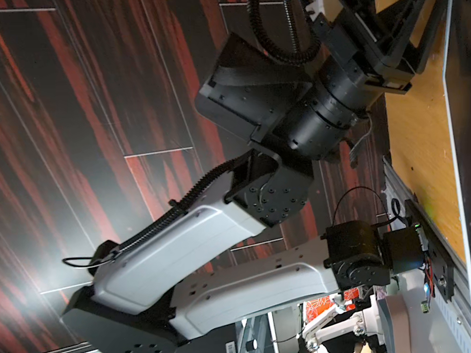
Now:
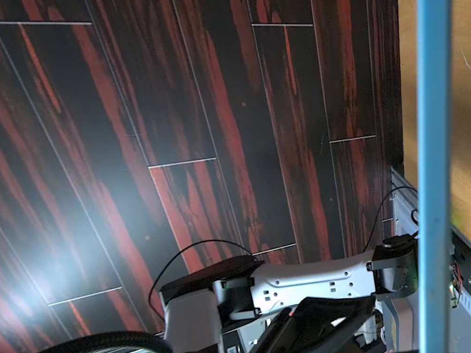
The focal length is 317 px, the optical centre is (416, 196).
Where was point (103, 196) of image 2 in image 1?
[83, 186]
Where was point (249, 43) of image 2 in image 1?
[218, 23]
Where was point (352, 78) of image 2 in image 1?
hidden
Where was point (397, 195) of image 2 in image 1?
[388, 187]
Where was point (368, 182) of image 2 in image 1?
[357, 173]
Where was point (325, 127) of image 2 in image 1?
hidden
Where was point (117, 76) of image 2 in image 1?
[85, 62]
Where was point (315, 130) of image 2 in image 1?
hidden
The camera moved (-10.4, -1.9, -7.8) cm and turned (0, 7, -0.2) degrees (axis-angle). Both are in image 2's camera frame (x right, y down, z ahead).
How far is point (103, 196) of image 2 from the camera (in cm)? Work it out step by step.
Match in image 1: (83, 186)
Lens distortion: small
With the camera's turn undone = (83, 186) rotated by (0, -7, 0.2) degrees = (-11, 183)
Disparity in x = -11 − 103 = -114 px
Pixels from centre = -11 − 416 = -427 px
Depth = (focal length × move right − pixels from centre × move ahead) / disparity = (317 × (-10.4) − (-427) × (-7.8)) / (-114) = (-3296.8 − 3330.6) / (-114) = -6627.4 / (-114) = 58.1 cm
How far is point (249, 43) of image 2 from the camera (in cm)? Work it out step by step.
Match in image 1: (218, 23)
Lens distortion: small, but non-square pixels can throw off triangulation
Estimated depth ≈ 59.2 cm
